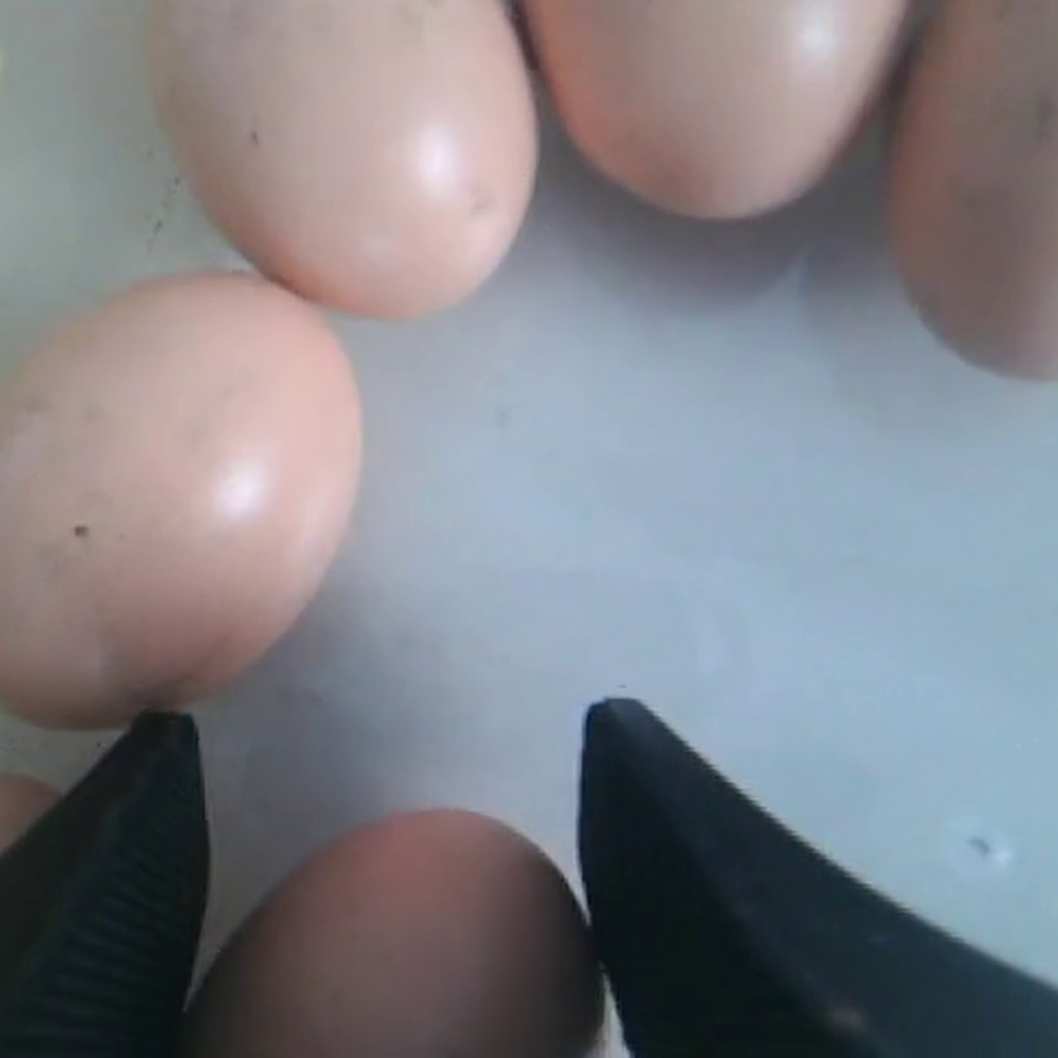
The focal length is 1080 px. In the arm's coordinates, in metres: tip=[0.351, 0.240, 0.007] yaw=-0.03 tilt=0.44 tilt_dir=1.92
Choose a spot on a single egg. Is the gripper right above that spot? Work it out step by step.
Single egg: at (402, 937)
Going straight down, the gripper lands at: (390, 791)
Gap right in the picture ≈ 0.004 m
Gap up in the picture ≈ -0.008 m
Picture right, in the arm's axes = (cos(yaw), sin(yaw)) = (cos(-0.03), sin(-0.03)) = (1.000, -0.030)
Picture up, in the arm's axes = (-sin(yaw), cos(yaw)) = (0.030, 1.000)
Move = gap right · picture right + gap up · picture up = 0.004 · (1.000, -0.030) + (-0.008) · (0.030, 1.000) = (0.004, -0.008) m
Goal = tip + move = (0.351, 0.240) + (0.004, -0.008) = (0.355, 0.232) m
Length of the move = √(0.004² + (-0.008)²) = 0.009 m
Lined up (within 0.02 m)? 0.009 < 0.02, so yes
